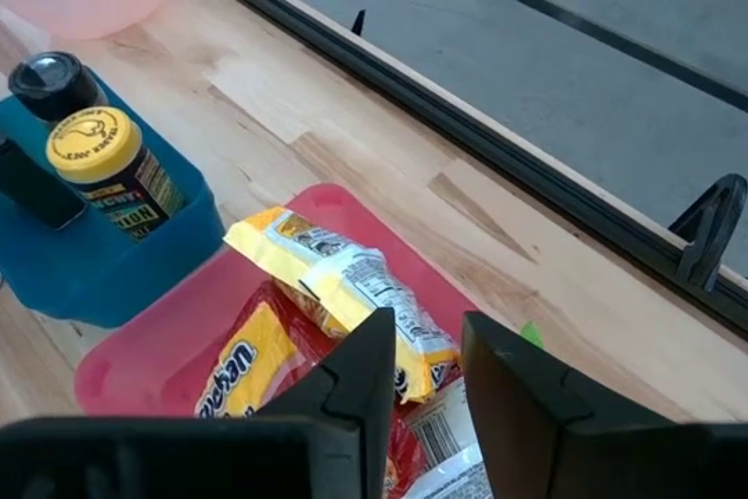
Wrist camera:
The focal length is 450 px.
To touch the yellow-capped jar at pixel (101, 155) and then the yellow-and-white wrapper at pixel (340, 282), should the gripper travel to the right or left? Answer in JSON.
Answer: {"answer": "right"}
Suppose the yellow-capped jar at pixel (101, 155) and the yellow-and-white wrapper at pixel (340, 282) switched positions. On which side of the yellow-capped jar at pixel (101, 155) would the yellow-and-white wrapper at pixel (340, 282) then be, right or left? Answer in JSON.
Answer: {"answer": "left"}
If I pad the canvas so the yellow bag at pixel (238, 363) ends up centred, which side needs no padding, right or left? Answer in JSON.
Answer: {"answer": "right"}
